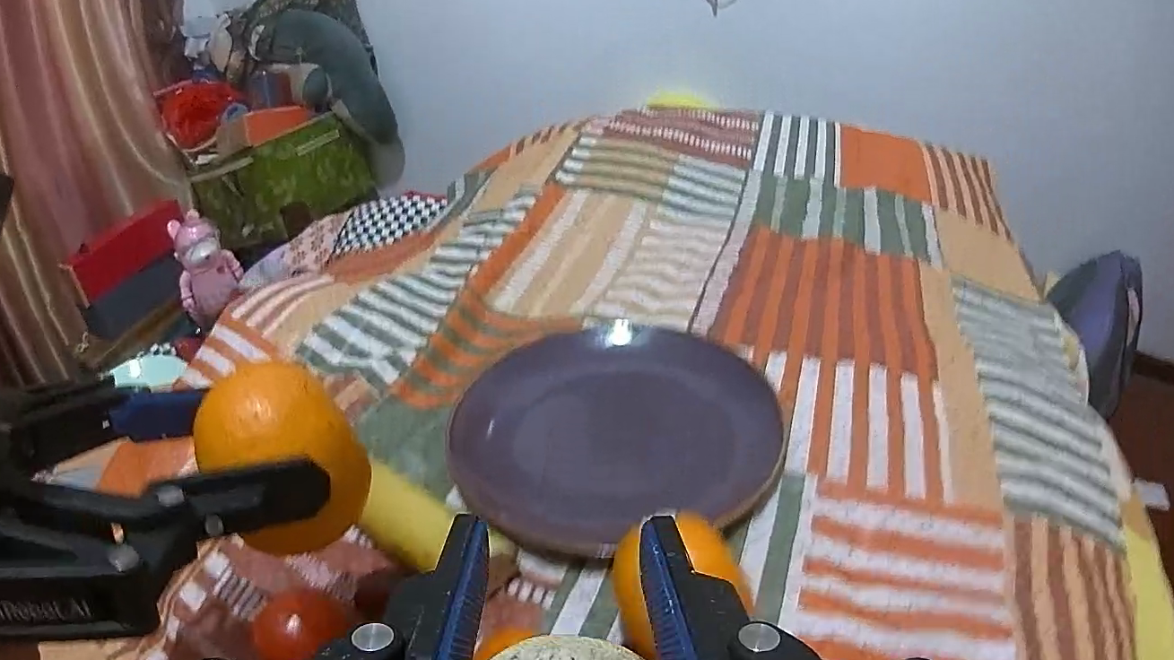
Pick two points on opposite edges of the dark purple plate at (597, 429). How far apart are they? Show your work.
Real size ≈ 18.9 cm
Edges: (452, 478), (774, 395)
Size in pixels = √((774 - 452)² + (478 - 395)²) = 333 px
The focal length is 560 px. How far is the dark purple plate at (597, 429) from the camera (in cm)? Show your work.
Distance = focal length · real size / size in pixels = 560 · 18.9 / 333 = 31.8 cm
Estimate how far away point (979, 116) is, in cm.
90.6
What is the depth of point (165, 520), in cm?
10.1
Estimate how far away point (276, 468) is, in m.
0.13
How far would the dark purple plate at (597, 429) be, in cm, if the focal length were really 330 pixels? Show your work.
Distance = focal length · real size / size in pixels = 330 · 18.9 / 333 = 18.7 cm
